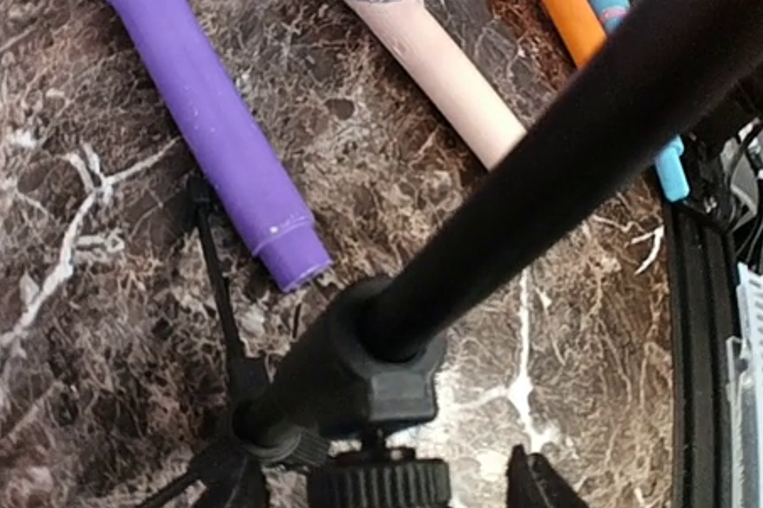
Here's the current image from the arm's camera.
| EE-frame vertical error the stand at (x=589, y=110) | 7.4 cm up |
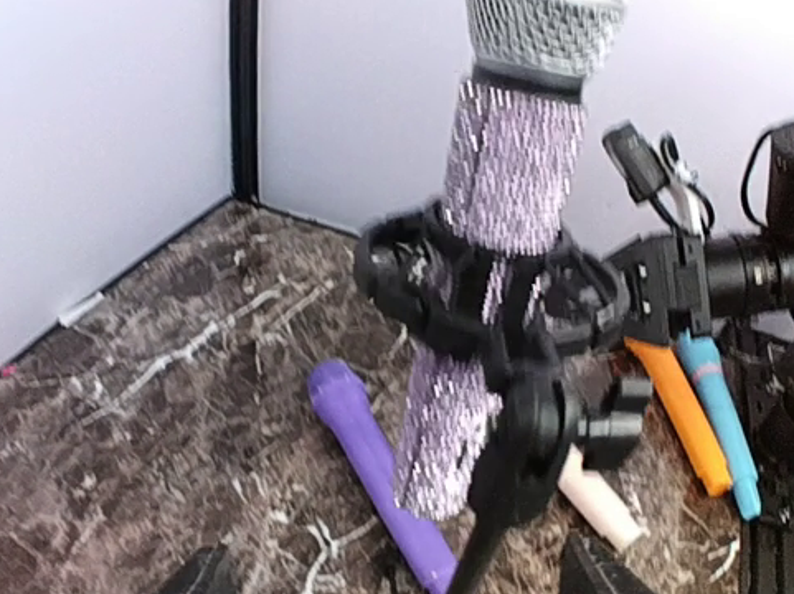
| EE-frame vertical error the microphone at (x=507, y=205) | 3.8 cm up |
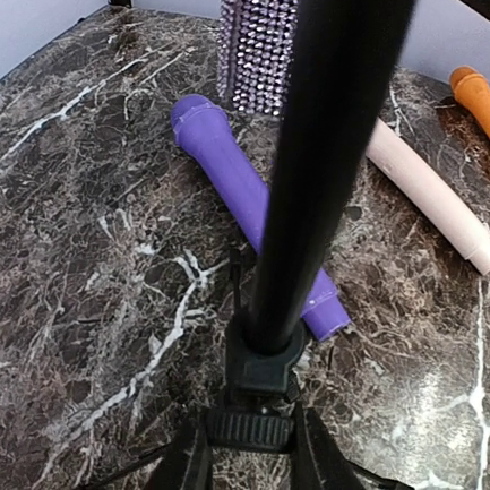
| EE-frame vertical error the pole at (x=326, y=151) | 7.8 cm up |
